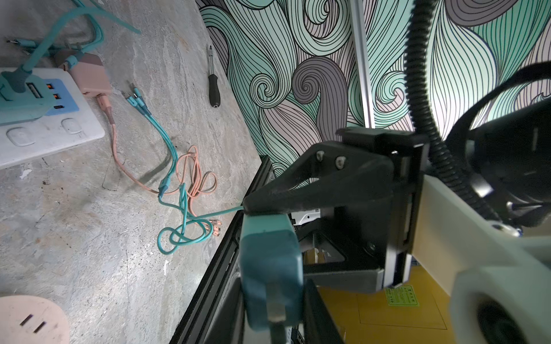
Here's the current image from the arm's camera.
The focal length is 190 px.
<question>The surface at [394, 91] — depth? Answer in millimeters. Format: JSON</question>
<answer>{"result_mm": 612}</answer>
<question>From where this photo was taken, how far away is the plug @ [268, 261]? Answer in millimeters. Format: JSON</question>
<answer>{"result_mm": 78}</answer>
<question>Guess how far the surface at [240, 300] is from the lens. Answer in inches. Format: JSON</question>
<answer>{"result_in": 3.2}</answer>
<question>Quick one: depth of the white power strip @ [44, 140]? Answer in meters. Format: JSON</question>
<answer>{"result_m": 0.196}</answer>
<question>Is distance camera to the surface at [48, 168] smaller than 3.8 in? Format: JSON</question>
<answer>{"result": false}</answer>
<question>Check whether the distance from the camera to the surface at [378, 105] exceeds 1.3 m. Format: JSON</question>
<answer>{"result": false}</answer>
